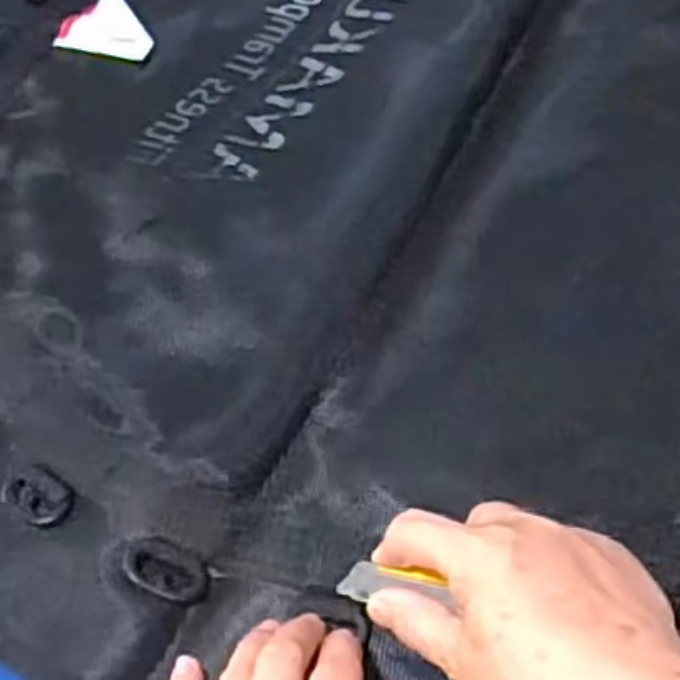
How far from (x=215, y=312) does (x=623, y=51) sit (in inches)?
16.24

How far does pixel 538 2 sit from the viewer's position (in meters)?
0.825

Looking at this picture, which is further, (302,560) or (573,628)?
(302,560)

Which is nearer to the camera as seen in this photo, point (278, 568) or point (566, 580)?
point (566, 580)

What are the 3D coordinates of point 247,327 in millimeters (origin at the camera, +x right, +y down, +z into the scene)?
(-58, -8, 618)

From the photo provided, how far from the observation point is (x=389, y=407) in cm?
57.8

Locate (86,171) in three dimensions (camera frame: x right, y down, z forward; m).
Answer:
(-0.186, -0.123, 0.719)

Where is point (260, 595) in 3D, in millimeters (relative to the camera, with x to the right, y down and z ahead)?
(-39, 126, 482)

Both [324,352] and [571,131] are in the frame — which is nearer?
[324,352]

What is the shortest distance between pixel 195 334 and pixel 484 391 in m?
0.181

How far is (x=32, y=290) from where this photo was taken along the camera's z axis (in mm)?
627

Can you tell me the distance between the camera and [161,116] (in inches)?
29.69

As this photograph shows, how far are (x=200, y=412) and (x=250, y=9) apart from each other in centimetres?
41.3

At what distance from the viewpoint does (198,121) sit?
751 millimetres

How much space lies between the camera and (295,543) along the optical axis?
0.500m

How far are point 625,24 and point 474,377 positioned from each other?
383 mm

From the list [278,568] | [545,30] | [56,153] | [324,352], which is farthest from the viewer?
[545,30]

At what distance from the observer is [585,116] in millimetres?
765

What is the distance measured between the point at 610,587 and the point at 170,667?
0.682 feet

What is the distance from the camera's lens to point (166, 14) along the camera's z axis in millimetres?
828

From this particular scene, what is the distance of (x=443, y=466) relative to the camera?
1.789 ft

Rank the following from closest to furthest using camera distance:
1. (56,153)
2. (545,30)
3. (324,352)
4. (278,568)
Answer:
(278,568) → (324,352) → (56,153) → (545,30)

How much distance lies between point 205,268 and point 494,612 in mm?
346
